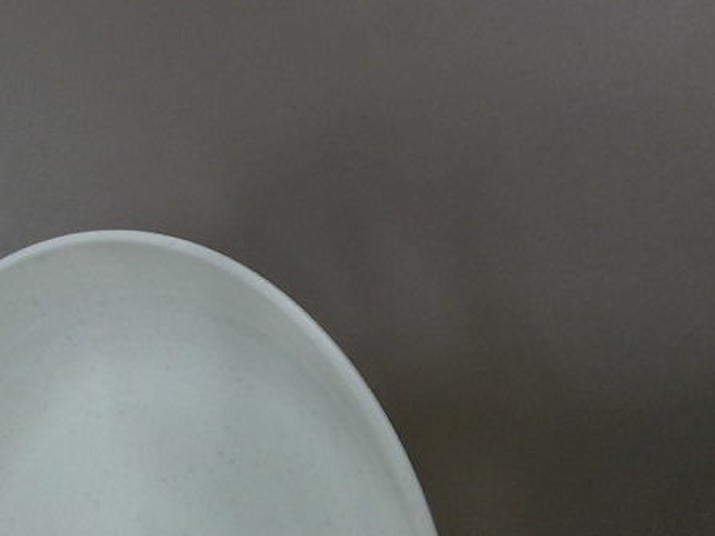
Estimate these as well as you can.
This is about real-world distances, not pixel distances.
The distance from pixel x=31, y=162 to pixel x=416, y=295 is 180 mm.
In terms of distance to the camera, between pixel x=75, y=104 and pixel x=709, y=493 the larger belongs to pixel x=75, y=104.
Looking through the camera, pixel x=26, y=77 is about 321 mm away.
